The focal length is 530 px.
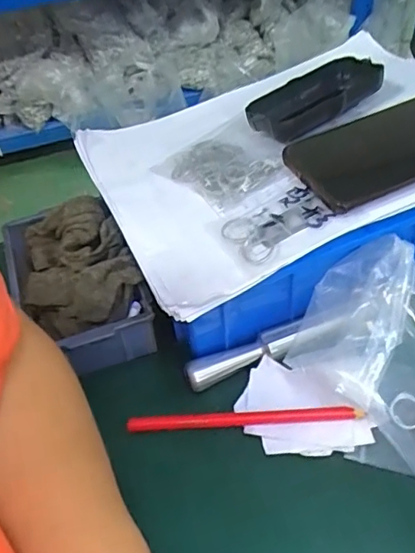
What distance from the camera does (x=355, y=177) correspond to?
20.96 inches

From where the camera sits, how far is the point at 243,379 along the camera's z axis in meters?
0.384

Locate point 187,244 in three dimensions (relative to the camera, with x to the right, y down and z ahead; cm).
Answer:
(-1.4, -2.2, 36.0)

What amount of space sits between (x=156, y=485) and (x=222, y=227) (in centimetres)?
17.6

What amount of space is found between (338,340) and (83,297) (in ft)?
0.625

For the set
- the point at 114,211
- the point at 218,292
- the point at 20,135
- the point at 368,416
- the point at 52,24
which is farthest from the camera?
the point at 52,24

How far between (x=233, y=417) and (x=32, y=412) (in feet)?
0.499

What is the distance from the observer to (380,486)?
0.335 meters

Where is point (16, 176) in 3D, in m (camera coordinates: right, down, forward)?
(-0.797, -0.419, 2.178)

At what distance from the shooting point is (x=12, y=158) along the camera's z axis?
7.051ft

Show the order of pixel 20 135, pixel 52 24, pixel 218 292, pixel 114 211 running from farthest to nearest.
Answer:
pixel 52 24
pixel 20 135
pixel 114 211
pixel 218 292

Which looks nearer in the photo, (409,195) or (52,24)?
(409,195)

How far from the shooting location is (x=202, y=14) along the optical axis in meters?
1.874

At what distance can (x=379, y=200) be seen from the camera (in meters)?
0.346

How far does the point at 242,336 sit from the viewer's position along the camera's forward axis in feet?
1.311

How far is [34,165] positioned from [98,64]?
512 mm

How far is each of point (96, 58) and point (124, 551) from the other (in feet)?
7.494

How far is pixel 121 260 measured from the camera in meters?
0.373

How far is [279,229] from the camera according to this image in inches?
13.57

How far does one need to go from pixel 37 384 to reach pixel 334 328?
217mm

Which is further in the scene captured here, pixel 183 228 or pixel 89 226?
pixel 89 226

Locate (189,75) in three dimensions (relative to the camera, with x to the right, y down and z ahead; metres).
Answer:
(-0.068, -0.750, 1.949)

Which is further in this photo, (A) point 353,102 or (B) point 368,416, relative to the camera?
(A) point 353,102
